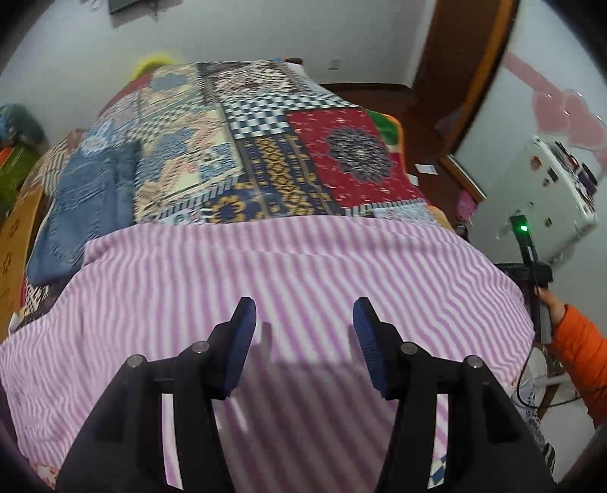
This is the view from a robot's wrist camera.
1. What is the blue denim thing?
A folded piece of clothing
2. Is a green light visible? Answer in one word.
Yes
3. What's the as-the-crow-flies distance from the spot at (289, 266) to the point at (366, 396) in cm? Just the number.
12.4
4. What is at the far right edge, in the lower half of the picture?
It is a person's arm in an orange sleeve.
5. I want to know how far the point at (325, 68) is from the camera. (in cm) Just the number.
142.8
